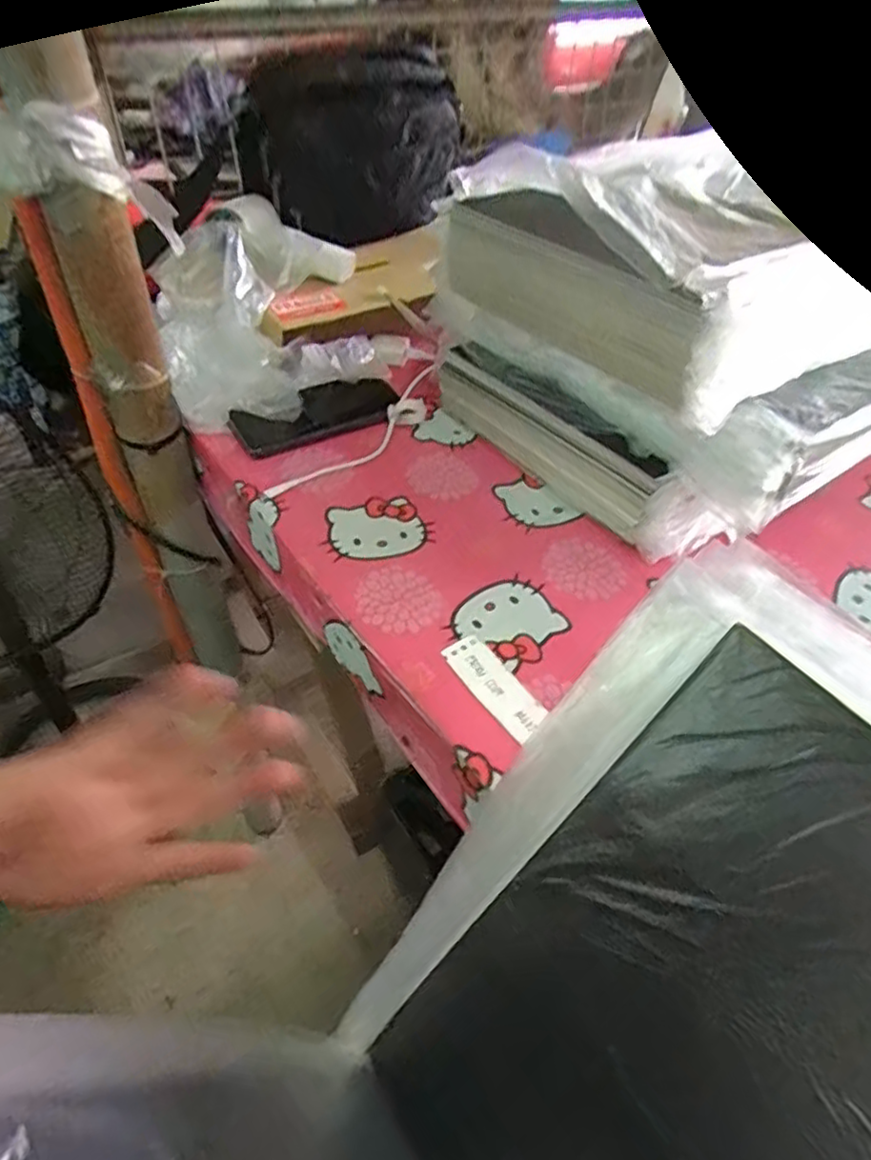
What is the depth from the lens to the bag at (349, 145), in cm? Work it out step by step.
Opposite edges: (234, 139), (462, 139)
True span across the line of sight ≈ 25.1 cm
Span in pixels = 462 - 234 = 228 px
Focal length ≈ 670 px
Depth = focal length × true span / span in pixels = 670 × 25.1 / 228 = 73.8 cm
